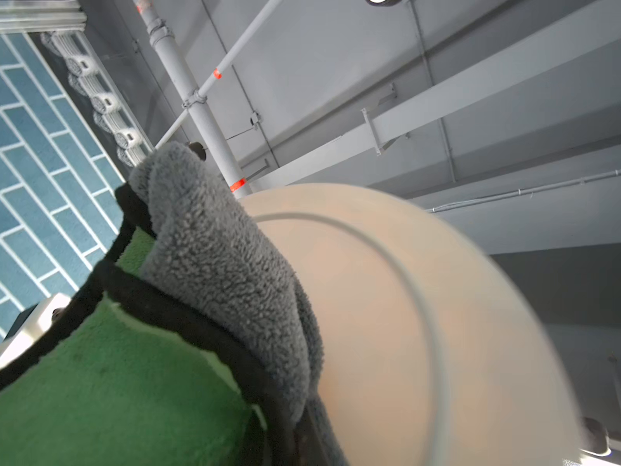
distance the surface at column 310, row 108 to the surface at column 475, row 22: 3.5 ft.
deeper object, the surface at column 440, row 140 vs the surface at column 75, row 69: The surface at column 440, row 140.
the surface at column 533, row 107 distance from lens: 5.3 ft.
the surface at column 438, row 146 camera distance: 6.3 ft.
